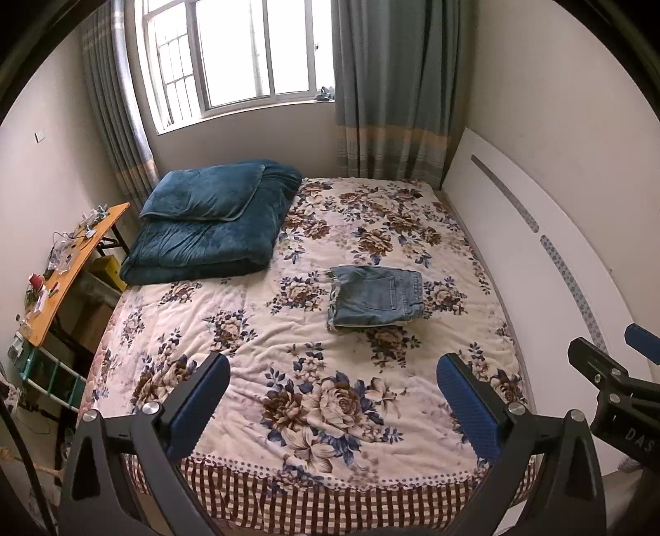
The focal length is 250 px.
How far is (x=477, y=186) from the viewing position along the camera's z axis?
1186mm

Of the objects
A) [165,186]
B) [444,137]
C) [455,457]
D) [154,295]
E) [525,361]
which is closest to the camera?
[455,457]

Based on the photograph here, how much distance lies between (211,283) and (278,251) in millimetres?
346

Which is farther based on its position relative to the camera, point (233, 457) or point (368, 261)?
point (368, 261)

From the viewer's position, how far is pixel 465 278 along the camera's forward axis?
1021 mm

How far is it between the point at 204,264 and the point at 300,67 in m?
1.486

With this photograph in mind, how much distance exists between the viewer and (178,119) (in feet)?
5.160

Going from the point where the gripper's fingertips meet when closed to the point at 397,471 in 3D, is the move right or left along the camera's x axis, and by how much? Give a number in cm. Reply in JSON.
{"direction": "right", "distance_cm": 18.8}

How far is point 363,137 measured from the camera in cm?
147.1

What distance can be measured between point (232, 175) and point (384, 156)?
1037mm

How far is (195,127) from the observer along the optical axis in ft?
4.874

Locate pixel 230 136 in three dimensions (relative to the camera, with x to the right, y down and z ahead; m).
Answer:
(-0.761, -1.071, 1.569)

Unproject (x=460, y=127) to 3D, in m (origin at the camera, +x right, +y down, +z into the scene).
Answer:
(0.867, -1.026, 1.321)

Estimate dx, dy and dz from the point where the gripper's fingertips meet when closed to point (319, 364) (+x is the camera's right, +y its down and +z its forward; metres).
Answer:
(-0.039, 0.244, 0.673)

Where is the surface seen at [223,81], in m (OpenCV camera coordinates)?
(-0.818, -1.491, 1.340)

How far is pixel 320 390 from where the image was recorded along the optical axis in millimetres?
740

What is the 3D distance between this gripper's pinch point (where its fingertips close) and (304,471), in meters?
0.665

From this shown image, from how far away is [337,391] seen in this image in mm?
740

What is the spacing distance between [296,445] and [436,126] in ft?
5.974

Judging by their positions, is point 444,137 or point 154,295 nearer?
point 154,295

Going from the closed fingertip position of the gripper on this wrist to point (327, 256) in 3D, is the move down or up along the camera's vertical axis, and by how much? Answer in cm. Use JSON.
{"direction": "up", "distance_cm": 13.9}

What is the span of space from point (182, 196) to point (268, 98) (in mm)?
982

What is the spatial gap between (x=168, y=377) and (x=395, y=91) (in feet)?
6.303

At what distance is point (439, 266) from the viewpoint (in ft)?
3.505

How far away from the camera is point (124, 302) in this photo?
1020 mm

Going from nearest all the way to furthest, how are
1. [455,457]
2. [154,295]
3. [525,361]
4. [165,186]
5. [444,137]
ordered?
1. [455,457]
2. [525,361]
3. [154,295]
4. [165,186]
5. [444,137]

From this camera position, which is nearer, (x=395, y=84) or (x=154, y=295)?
(x=154, y=295)
